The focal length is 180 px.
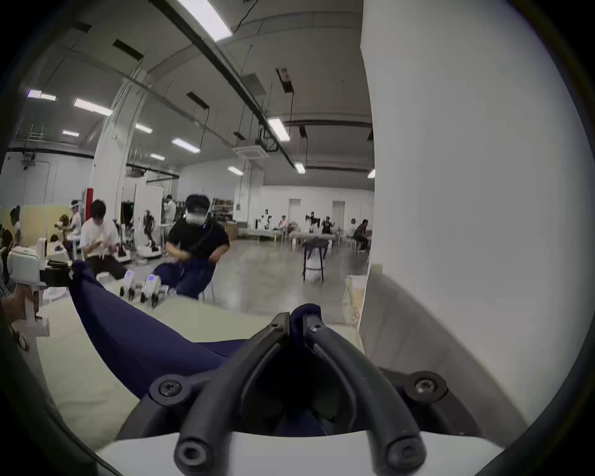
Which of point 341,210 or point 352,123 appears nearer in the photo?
point 352,123

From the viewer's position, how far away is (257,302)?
212.9 centimetres

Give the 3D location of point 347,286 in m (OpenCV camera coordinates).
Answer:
(0.851, 0.817, 2.864)

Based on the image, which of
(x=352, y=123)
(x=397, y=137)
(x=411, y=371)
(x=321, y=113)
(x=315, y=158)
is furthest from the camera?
(x=315, y=158)

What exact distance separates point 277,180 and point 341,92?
5.491 metres

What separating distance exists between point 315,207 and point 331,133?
3760 millimetres

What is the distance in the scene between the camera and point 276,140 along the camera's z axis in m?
5.149

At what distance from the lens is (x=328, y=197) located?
868.5cm

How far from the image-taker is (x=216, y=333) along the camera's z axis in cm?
73.8

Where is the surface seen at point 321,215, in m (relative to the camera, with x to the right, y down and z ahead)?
(1.218, -1.175, 8.767)

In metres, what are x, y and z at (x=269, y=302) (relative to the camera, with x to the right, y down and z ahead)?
(-0.360, 0.814, 2.146)

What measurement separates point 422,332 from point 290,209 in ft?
28.903

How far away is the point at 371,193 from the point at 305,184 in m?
3.459

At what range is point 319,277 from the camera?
10.374ft

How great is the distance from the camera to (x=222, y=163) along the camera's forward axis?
9.484 metres

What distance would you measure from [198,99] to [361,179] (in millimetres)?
8240

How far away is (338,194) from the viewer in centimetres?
861.6

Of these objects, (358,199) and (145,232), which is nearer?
(145,232)

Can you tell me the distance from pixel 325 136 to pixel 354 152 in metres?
2.148

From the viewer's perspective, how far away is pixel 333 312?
1.940 metres

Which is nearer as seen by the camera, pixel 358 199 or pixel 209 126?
pixel 209 126

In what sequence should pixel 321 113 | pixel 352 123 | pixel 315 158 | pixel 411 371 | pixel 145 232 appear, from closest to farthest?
pixel 411 371, pixel 145 232, pixel 352 123, pixel 321 113, pixel 315 158

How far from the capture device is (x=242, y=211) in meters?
9.469
